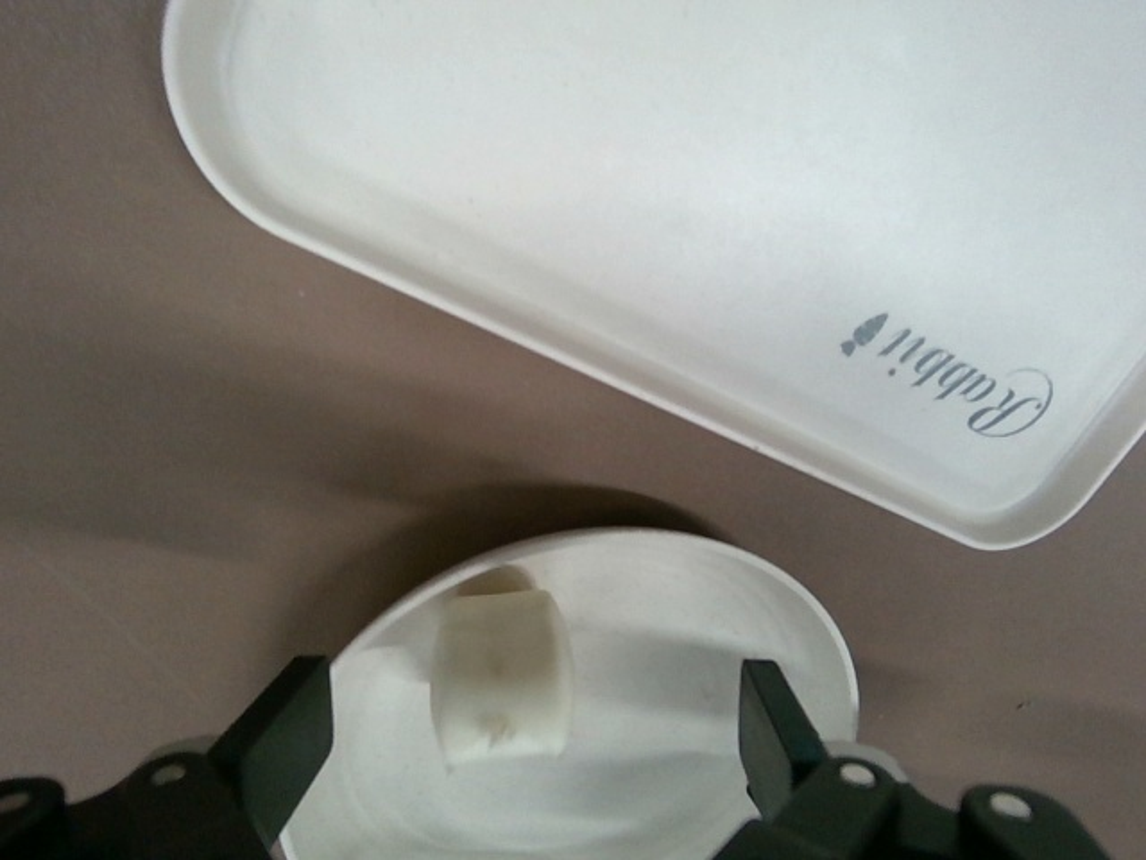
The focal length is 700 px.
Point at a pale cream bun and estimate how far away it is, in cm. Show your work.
Location: (505, 678)
Endpoints: (496, 588), (503, 754)
Apparent size = sqrt((503 - 496)^2 + (754 - 588)^2) = 166 px
True size: about 4.5 cm
Distance from the camera = focal length * true size / apparent size = 700 * 4.5 / 166 = 19.0 cm
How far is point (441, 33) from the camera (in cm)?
15.2
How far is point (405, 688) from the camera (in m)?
0.214
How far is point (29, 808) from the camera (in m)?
0.096
